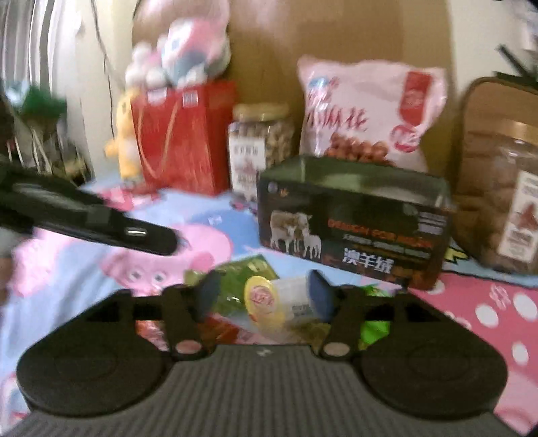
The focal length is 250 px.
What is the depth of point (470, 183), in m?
0.294
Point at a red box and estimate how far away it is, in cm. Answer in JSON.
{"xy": [180, 128], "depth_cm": 39.0}
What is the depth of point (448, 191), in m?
0.206
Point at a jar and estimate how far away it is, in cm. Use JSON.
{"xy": [260, 135], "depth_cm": 34.7}
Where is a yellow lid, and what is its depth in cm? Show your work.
Location: (262, 111)
Endpoints: (233, 112), (289, 112)
Size in the image = 289 − 233 = 56 px
Real size ≈ 8.3 cm
Depth = focal length × real size / size in the image = 250 × 8.3 / 56 = 37.1 cm
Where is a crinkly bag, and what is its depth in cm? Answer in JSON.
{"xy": [369, 111], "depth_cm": 30.1}
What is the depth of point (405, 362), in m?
0.045
